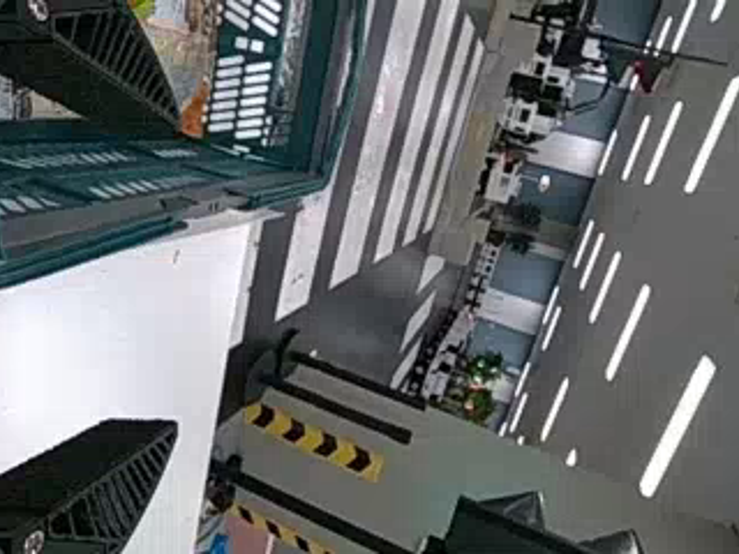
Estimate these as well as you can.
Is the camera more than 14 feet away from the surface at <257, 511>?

No.

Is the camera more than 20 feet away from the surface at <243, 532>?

No.

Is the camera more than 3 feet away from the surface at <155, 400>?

No.

